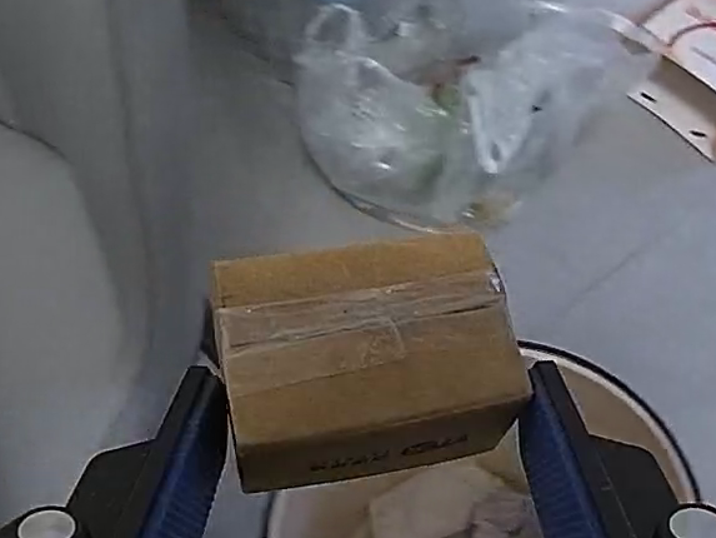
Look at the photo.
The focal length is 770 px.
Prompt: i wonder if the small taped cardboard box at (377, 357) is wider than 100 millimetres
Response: no

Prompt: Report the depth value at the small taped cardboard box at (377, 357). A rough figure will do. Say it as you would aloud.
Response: one hundred thirteen millimetres

